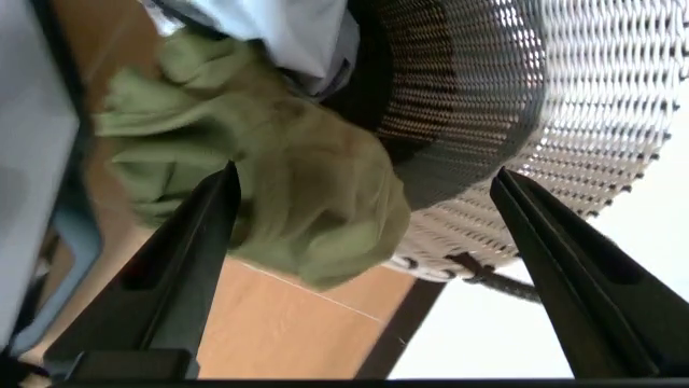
what depth is the spot at pixel (375, 298) at
In centimeters, please. Round it. -> 88
what depth is the spot at pixel (530, 343) at
In centimeters, please. Round it. -> 71
what depth is the spot at pixel (443, 354) at
In centimeters, please. Round it. -> 81
